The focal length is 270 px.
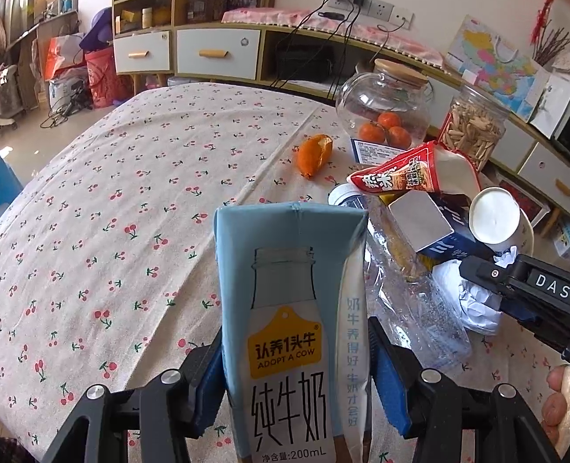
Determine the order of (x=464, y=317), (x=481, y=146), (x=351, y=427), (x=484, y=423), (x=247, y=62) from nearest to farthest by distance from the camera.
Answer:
(x=484, y=423), (x=351, y=427), (x=464, y=317), (x=481, y=146), (x=247, y=62)

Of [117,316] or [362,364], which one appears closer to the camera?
[362,364]

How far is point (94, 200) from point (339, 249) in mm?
283

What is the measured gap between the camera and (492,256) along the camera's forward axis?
196 mm

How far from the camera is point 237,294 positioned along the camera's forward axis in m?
0.08

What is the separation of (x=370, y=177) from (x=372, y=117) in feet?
0.57

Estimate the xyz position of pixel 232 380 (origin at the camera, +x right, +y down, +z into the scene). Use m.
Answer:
(-0.018, 0.048, 0.077)

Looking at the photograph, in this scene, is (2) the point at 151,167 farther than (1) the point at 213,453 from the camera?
Yes

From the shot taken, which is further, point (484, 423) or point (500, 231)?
point (500, 231)

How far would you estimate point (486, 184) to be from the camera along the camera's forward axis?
14.91 inches

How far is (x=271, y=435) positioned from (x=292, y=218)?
0.07 m

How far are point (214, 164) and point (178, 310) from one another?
0.18 m

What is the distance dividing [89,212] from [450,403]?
0.32 meters

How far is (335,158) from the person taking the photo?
34.0cm

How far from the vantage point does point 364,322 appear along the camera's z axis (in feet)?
0.29

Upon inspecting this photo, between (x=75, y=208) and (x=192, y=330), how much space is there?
20.8 cm

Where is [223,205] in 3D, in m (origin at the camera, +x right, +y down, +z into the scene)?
(-0.058, -0.025, 0.255)

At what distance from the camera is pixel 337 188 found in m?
0.24

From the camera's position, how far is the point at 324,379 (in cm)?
8.1

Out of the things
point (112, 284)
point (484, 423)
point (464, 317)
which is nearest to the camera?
point (484, 423)

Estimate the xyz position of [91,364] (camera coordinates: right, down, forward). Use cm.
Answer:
(-14.1, 9.0, 14.0)

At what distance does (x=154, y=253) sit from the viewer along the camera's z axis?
21.1 centimetres

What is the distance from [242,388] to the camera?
0.249ft
